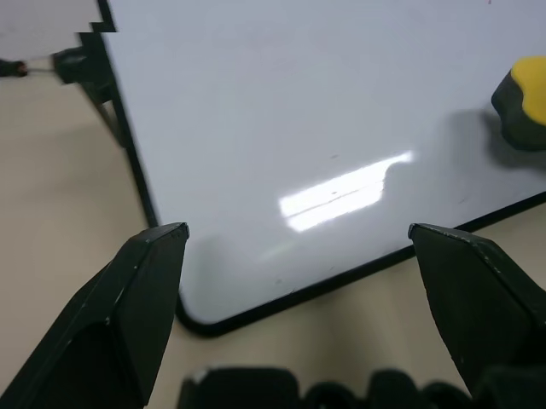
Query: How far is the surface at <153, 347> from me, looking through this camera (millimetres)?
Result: 75 millimetres
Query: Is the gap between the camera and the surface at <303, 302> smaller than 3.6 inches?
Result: no
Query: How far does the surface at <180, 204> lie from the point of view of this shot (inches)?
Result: 5.0 inches
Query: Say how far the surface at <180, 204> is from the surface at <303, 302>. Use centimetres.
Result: 5.8 centimetres
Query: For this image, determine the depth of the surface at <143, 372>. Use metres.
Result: 0.070 metres
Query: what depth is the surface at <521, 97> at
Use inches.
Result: 5.1 inches
